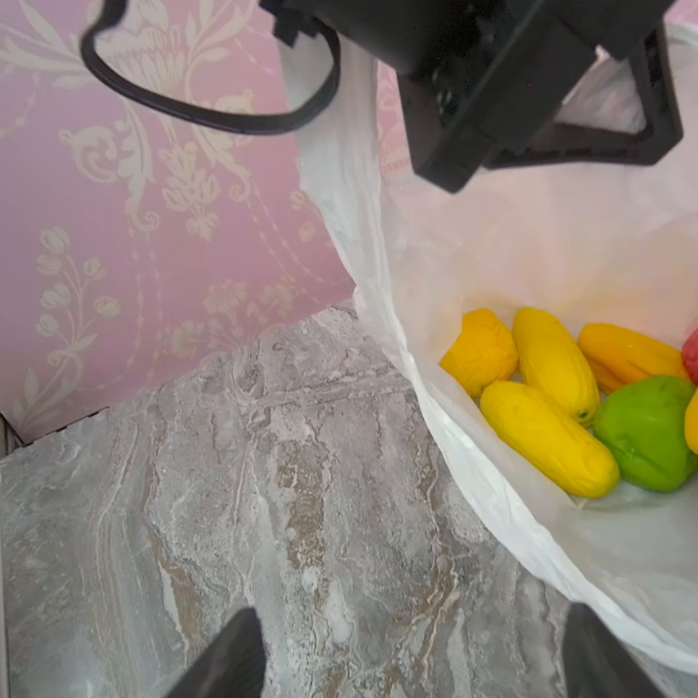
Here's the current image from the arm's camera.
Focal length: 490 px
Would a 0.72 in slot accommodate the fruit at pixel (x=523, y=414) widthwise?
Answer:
No.
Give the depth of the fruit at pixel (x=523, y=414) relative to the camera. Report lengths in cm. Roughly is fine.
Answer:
Approximately 37 cm.
